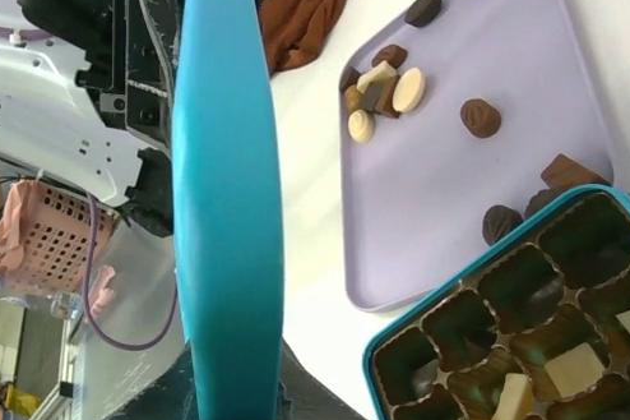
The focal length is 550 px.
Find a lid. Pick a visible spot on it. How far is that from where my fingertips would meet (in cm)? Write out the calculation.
Where the fingertips would meet: pixel (237, 334), depth ≈ 15.0 cm
Lid: pixel (495, 52), depth ≈ 44.2 cm
Ahead = object depth - fingertip depth = 44.2 - 15.0 = 29.2 cm
Right of the fingertips ≈ 20.5 cm
Down from the fingertips ≈ -19.4 cm
Distance = √(ahead² + right² + down²) = √(29.2² + 20.5² + (-19.4)²) = 40.6 cm
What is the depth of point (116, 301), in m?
0.95
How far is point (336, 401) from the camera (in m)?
0.09
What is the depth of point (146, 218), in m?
0.65
